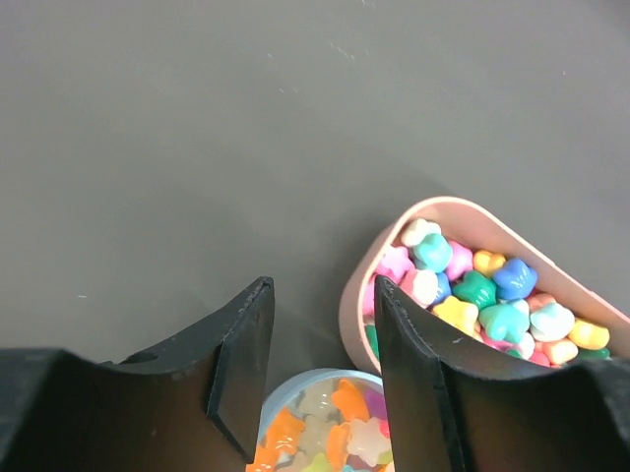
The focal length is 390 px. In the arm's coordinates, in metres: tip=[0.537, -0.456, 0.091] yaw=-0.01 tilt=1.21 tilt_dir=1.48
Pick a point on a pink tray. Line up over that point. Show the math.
Pink tray: pixel (471, 225)
Where the gripper would land: (299, 308)
Error right in the image ≈ 0.088 m
Error up in the image ≈ 0.043 m
Image right, in the arm's axes = (cos(yaw), sin(yaw)) = (cos(-0.01), sin(-0.01)) = (1.000, -0.010)
Image up, in the arm's axes = (-sin(yaw), cos(yaw)) = (0.010, 1.000)
Move = error right × image right + error up × image up = 0.088 × (1.000, -0.010) + 0.043 × (0.010, 1.000) = (0.088, 0.042) m
New position = tip + move = (0.537, -0.456) + (0.088, 0.042) = (0.625, -0.414) m
Distance to move = √(0.088² + 0.042²) = 0.098 m
Already lined up (within 0.02 m)? 0.098 ≥ 0.02, so no
